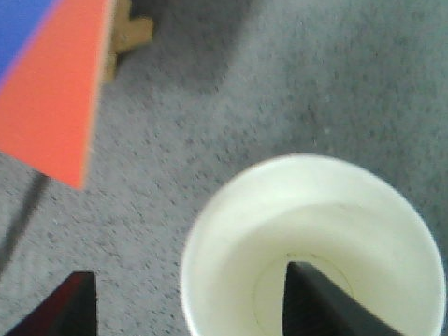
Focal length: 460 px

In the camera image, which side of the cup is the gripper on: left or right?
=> left
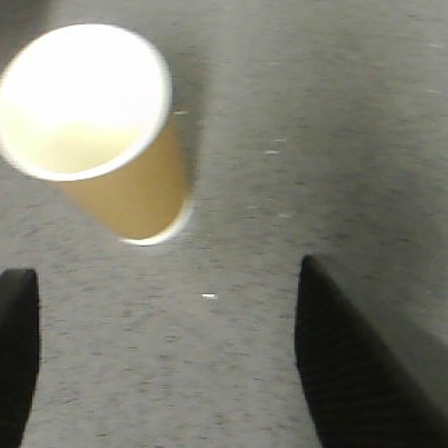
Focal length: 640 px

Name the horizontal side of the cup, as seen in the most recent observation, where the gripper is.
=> right
